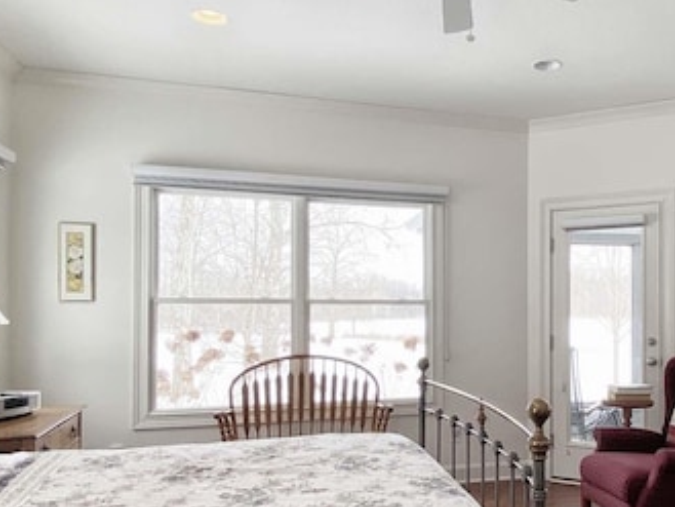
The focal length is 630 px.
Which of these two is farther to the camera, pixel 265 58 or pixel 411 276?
pixel 411 276

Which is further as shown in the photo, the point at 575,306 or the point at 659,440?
the point at 575,306

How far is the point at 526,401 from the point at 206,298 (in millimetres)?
2411

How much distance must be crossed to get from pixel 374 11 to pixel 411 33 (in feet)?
0.99

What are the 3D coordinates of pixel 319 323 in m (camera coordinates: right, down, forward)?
(-0.12, 0.50, 4.39)

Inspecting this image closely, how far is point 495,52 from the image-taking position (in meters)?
3.65

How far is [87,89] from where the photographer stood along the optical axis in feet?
14.0

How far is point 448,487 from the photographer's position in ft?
5.42

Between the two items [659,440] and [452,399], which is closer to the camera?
[659,440]

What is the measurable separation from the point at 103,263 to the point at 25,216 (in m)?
0.51

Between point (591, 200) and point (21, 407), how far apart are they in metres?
3.82

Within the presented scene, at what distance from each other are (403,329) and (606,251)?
5.32 ft

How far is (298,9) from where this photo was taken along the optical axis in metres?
3.27

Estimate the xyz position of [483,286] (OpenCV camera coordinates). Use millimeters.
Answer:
(1095, 253, 4596)

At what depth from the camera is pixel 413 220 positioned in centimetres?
462

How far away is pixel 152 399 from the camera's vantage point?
410 cm

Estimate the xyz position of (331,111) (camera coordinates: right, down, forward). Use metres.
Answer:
(-0.02, -0.95, 4.55)

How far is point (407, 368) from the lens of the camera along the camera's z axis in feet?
14.7

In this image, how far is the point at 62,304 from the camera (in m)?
4.09

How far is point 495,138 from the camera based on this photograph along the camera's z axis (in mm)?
4741

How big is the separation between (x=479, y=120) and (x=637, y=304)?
179 centimetres
